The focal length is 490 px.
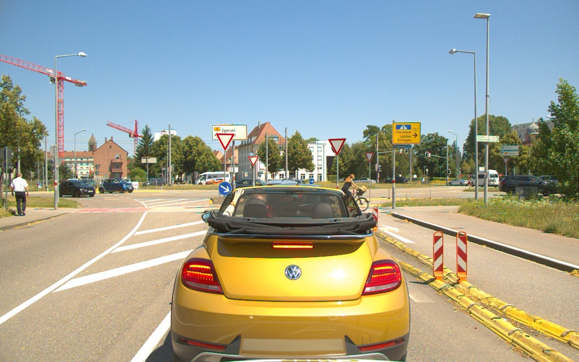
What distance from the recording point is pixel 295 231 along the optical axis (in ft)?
11.6

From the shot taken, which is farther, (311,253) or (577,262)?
(577,262)

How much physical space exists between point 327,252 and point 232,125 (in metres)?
22.5

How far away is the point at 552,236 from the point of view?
12142 millimetres

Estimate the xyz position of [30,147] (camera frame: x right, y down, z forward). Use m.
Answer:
(-18.93, -2.11, 34.92)

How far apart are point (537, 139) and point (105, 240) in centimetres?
2187

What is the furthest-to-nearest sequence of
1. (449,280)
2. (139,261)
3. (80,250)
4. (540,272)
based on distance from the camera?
(80,250) → (139,261) → (540,272) → (449,280)

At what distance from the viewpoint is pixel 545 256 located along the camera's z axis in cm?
937

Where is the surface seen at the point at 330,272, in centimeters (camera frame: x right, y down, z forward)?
(24, 61, 329)

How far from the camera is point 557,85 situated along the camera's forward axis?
23722 mm

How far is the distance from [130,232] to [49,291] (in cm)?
792

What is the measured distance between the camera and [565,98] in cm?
2362

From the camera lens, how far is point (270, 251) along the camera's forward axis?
343 centimetres

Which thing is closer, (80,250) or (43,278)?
(43,278)

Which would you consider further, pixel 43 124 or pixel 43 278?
pixel 43 124

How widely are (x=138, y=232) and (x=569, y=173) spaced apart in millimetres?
20451

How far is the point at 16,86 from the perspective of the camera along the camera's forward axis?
1412 inches

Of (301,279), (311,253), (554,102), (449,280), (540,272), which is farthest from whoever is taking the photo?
(554,102)

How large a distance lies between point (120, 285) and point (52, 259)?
3.66 m

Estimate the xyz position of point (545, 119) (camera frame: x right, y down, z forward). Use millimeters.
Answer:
(12640, -2815, 24530)

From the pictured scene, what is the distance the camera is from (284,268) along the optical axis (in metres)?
3.31

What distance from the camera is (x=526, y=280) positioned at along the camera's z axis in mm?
7629

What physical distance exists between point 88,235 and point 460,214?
13690mm
